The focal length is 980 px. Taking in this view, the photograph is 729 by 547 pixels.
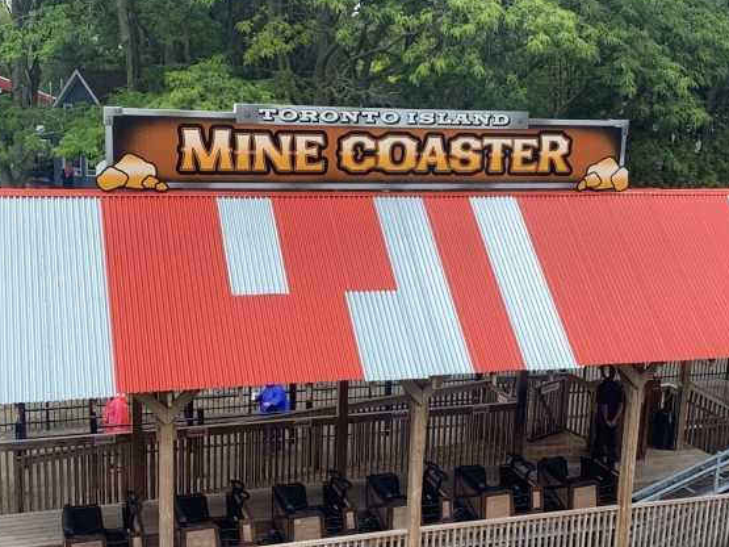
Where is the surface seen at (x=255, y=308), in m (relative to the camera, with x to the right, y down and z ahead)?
(-1.11, 0.36, 10.04)

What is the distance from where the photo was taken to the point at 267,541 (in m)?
11.4

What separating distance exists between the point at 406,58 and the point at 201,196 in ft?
30.5

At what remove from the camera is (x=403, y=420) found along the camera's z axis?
571 inches

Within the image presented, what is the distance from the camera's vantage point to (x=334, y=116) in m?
11.4

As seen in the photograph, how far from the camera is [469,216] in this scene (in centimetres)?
1179

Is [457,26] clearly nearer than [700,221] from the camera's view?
No

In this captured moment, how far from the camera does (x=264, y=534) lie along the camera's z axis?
1154cm

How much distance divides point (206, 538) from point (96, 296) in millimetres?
2904

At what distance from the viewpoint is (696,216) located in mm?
12701

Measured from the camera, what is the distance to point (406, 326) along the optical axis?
33.8 ft

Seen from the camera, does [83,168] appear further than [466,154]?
Yes

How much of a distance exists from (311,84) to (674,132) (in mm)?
9583

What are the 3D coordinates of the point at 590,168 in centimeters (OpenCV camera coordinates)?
(289, -133, 1255)

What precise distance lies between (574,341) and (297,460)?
491 cm

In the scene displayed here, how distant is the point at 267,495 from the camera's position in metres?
13.1

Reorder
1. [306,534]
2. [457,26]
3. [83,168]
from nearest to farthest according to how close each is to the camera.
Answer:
1. [306,534]
2. [457,26]
3. [83,168]

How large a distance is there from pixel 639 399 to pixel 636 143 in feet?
49.7

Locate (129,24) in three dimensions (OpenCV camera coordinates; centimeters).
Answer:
(-521, -551, 2213)

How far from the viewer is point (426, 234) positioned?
37.4ft

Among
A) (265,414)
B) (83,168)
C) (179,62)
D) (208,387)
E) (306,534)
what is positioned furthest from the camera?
(83,168)

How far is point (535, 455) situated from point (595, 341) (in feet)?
16.9

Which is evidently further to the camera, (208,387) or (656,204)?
(656,204)
